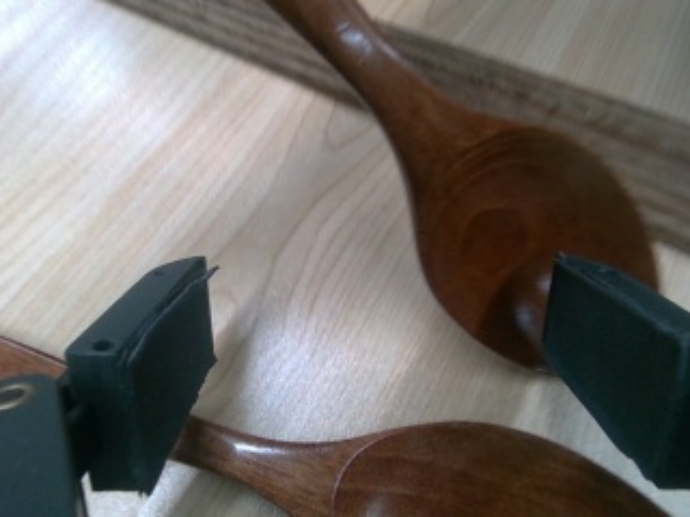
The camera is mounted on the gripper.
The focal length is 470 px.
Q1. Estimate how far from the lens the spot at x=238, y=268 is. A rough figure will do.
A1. 121mm

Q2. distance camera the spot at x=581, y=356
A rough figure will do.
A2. 81mm

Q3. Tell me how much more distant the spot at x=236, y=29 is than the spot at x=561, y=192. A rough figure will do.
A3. 73mm

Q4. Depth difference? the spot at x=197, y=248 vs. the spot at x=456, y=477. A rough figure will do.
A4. 47mm

